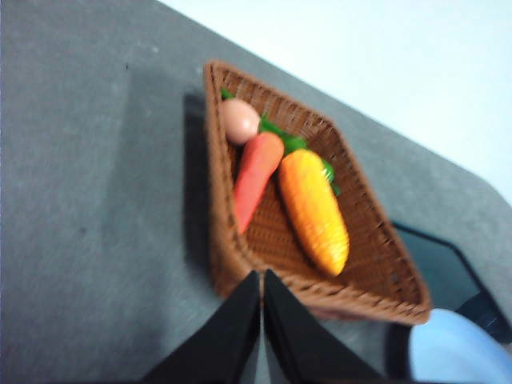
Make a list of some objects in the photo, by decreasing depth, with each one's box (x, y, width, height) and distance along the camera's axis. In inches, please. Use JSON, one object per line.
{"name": "light blue plate", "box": [409, 309, 103, 75], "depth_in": 14.8}
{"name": "red toy carrot", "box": [234, 132, 50, 102], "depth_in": 13.9}
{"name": "yellow toy vegetable", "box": [278, 149, 71, 127], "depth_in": 13.1}
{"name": "brown wicker basket", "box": [204, 61, 226, 263], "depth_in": 12.9}

